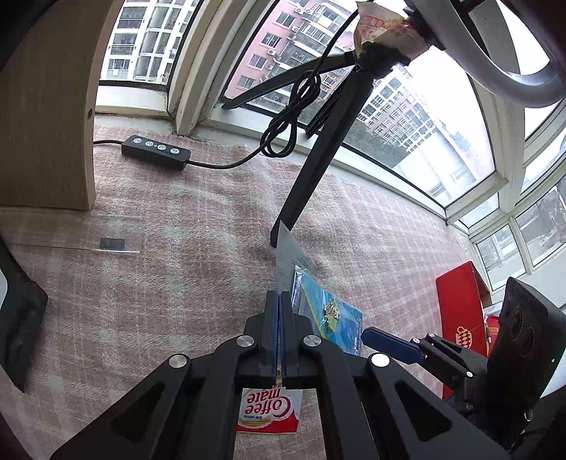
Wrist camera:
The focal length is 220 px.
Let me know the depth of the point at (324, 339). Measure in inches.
About 3.1 in.

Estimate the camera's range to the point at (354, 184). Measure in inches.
Its depth is about 13.4 in.

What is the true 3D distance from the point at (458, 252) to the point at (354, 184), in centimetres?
They're about 62.9 cm apart.

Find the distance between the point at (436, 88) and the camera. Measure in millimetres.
232 mm.

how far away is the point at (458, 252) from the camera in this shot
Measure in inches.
It's 24.2 in away.

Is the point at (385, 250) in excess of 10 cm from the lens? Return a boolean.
True

